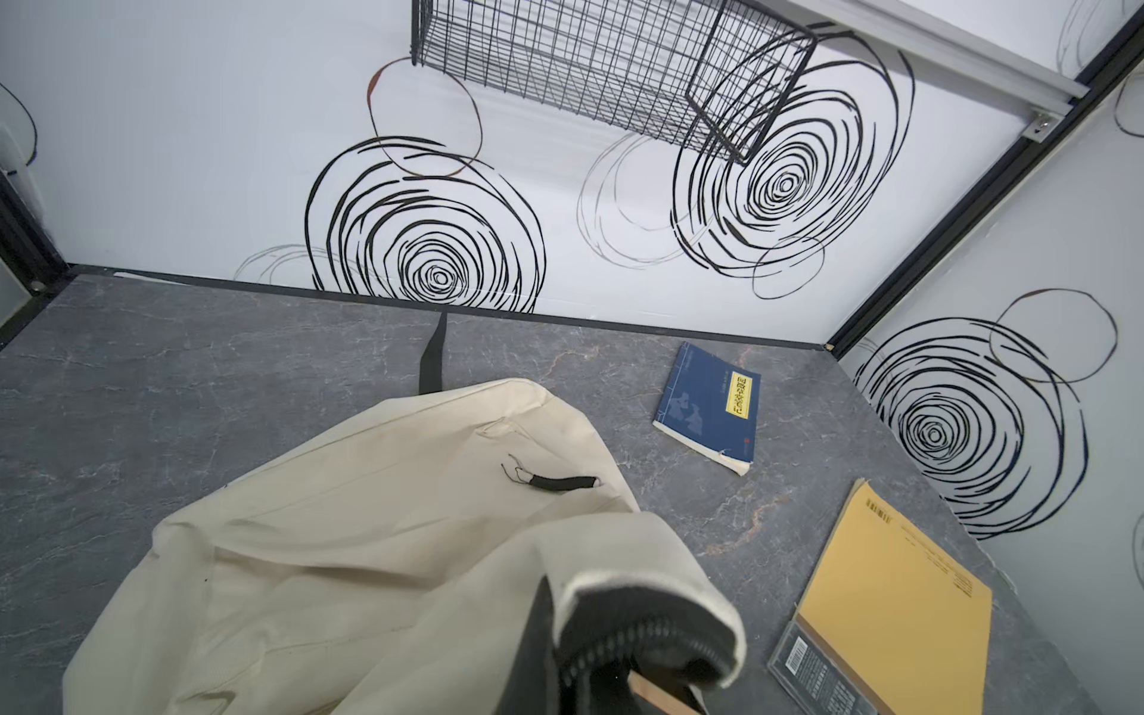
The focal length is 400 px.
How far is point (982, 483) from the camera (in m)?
0.593
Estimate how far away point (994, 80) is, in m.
0.467
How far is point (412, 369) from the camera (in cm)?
48.4
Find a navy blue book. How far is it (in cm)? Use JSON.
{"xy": [709, 406], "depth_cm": 56.6}
